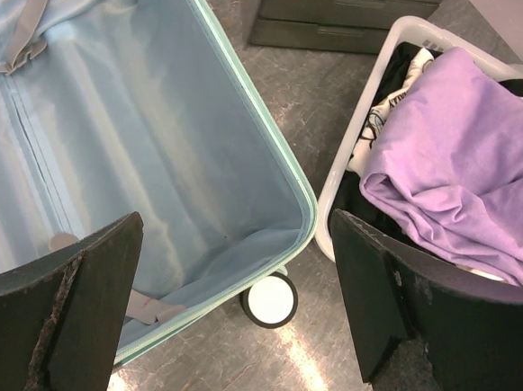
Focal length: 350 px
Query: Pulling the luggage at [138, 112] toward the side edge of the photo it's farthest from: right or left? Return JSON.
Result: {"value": "right"}
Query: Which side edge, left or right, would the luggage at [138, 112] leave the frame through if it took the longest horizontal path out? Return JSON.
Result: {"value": "right"}
